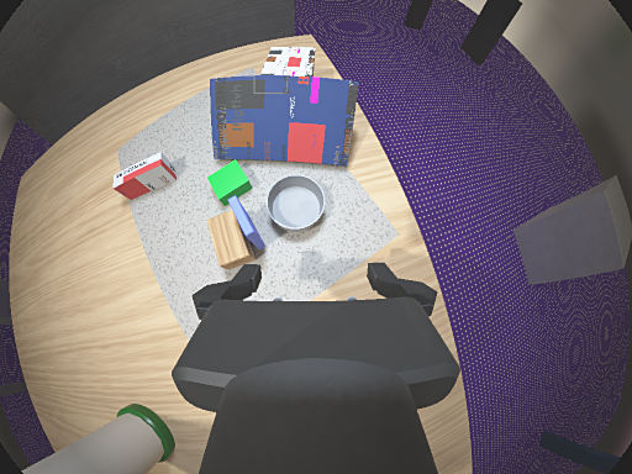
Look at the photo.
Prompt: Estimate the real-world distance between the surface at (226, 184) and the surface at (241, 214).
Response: approximately 7 cm

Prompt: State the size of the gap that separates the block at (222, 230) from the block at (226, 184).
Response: approximately 2 cm

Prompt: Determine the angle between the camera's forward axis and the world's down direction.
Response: approximately 14 deg

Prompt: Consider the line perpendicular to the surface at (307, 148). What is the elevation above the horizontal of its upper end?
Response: approximately 39 deg

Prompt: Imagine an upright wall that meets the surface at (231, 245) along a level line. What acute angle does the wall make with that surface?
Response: approximately 90 deg

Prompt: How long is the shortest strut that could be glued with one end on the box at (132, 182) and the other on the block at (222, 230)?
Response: approximately 9 cm

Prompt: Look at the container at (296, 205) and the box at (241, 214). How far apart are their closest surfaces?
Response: approximately 2 cm

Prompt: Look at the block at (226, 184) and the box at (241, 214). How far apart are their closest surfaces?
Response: approximately 3 cm

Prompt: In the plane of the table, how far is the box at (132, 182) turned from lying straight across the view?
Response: approximately 17 deg

